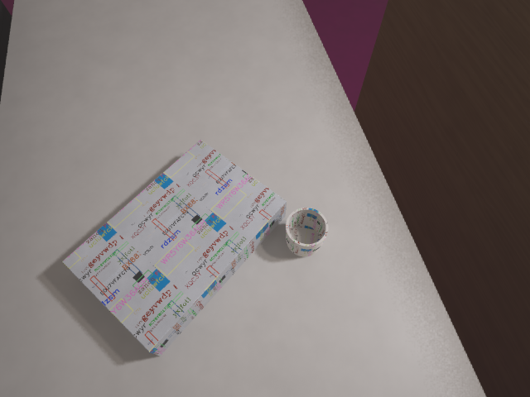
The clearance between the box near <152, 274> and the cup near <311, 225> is 0.6 inches.
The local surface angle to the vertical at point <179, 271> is 90 deg.
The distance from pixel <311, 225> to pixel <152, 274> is 8.7 inches.
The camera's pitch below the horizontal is 62 deg.
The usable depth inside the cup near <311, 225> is 1.8 inches.
